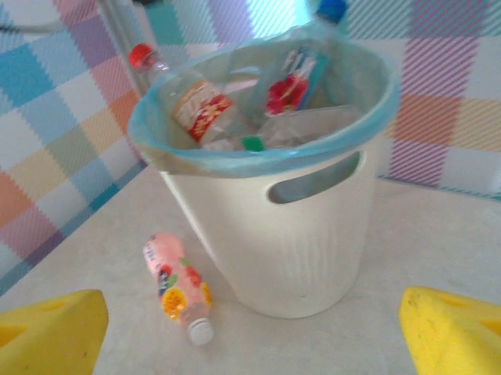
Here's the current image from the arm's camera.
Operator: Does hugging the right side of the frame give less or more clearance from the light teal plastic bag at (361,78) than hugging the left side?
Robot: less
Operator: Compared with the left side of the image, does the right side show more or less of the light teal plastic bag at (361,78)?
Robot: more
